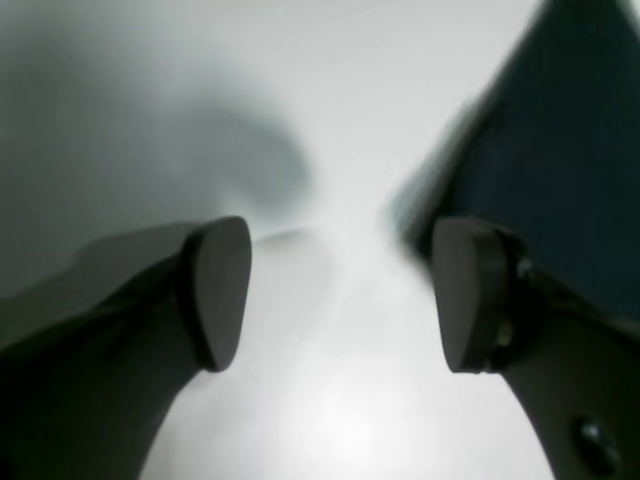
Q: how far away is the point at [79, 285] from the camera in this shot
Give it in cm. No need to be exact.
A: roughly 11 centimeters
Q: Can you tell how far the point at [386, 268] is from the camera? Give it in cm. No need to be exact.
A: roughly 16 centimeters
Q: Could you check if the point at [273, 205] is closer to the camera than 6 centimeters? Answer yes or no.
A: no
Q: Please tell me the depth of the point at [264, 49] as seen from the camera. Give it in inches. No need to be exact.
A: roughly 5 inches
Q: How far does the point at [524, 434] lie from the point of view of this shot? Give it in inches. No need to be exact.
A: roughly 8 inches
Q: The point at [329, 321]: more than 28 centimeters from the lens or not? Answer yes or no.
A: no
